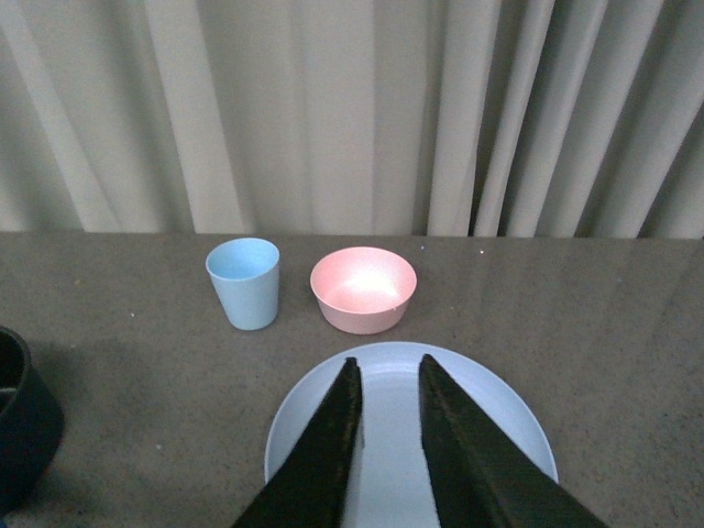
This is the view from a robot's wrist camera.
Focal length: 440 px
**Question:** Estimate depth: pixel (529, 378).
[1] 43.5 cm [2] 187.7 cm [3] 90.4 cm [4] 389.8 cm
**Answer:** [1] 43.5 cm

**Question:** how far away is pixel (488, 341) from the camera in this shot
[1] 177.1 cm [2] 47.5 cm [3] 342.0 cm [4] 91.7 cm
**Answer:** [2] 47.5 cm

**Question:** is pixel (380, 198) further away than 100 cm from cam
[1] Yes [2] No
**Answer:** [2] No

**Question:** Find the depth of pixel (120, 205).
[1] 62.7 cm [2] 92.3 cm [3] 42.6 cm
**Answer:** [1] 62.7 cm

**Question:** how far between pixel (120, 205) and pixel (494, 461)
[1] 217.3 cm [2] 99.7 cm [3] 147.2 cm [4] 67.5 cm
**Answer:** [4] 67.5 cm

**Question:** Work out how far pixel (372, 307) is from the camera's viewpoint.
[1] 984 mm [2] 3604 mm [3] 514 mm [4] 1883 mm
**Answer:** [3] 514 mm

